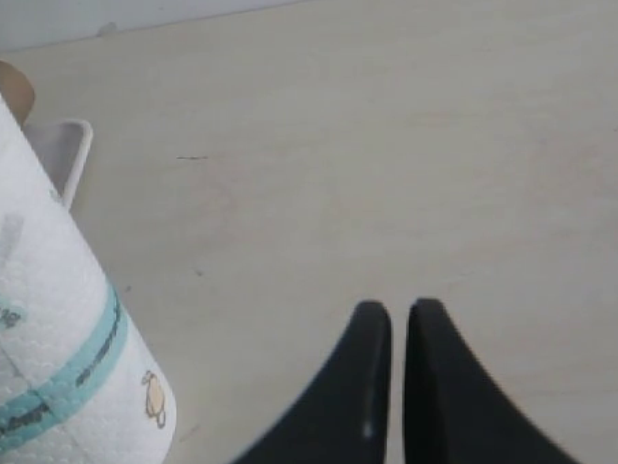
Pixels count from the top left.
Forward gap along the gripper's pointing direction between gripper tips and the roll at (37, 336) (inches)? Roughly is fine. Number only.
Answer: 4
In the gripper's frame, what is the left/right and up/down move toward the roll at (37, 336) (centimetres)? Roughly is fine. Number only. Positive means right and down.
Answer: (-12, 6)
